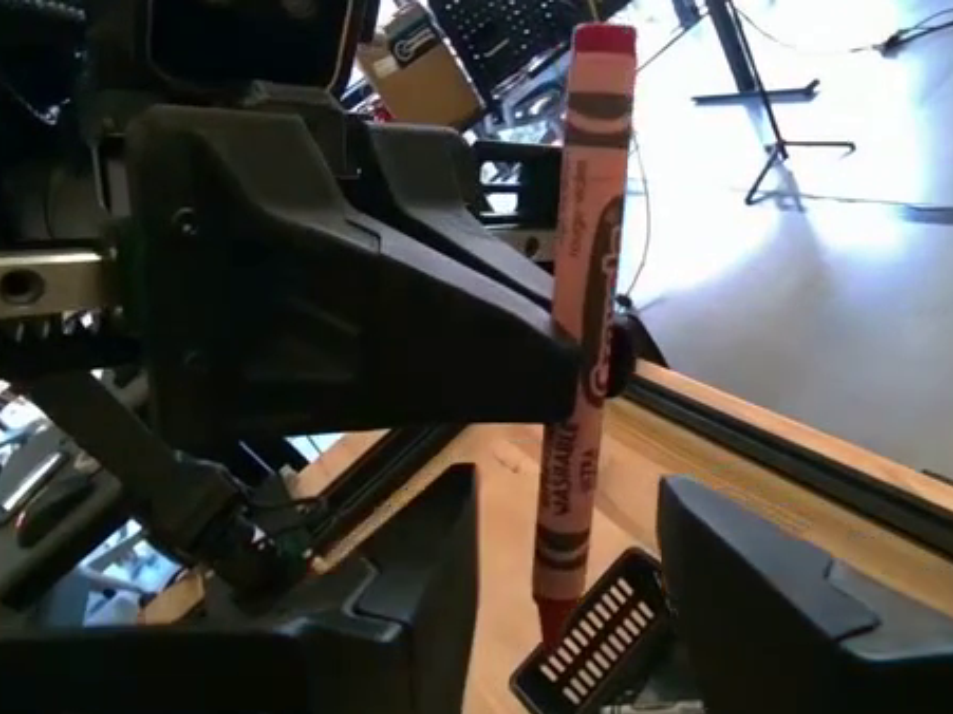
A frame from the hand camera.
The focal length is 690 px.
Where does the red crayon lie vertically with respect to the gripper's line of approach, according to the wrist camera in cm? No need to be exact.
6 up
